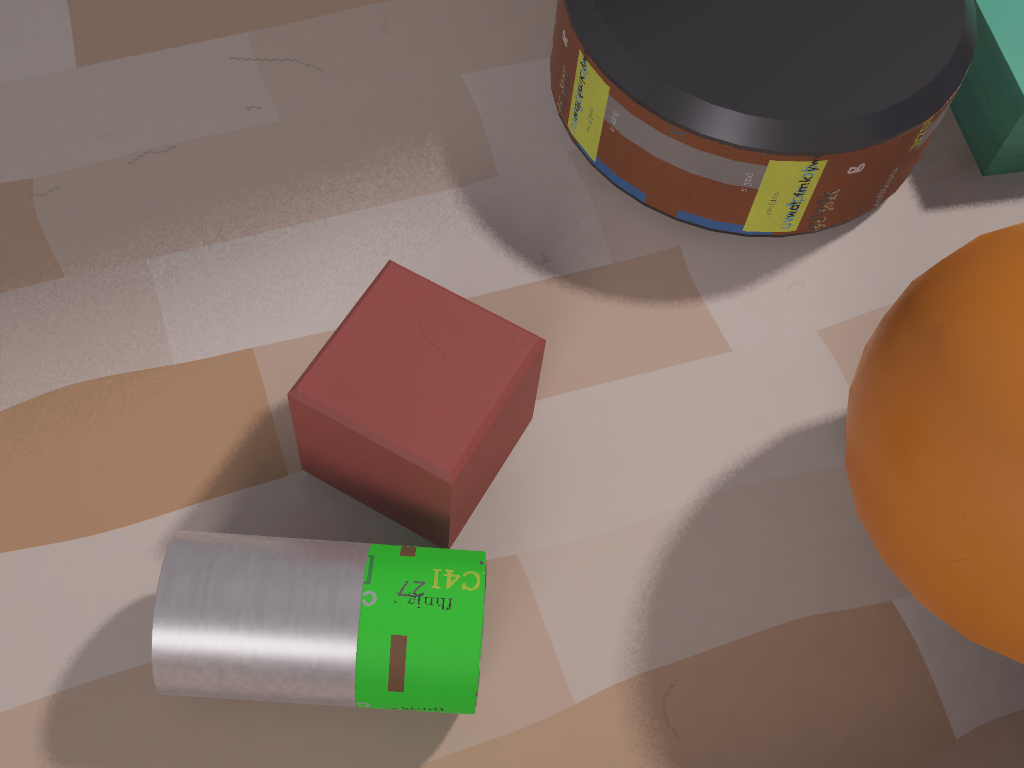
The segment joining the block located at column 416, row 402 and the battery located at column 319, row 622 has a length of 38mm.
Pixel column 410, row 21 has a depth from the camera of 281mm.
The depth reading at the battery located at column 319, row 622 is 186mm.
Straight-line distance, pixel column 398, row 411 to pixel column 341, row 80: 104mm.
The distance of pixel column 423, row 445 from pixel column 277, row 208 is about 82mm.
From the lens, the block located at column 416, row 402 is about 198mm away.
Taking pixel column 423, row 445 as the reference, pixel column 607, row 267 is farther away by 57mm.
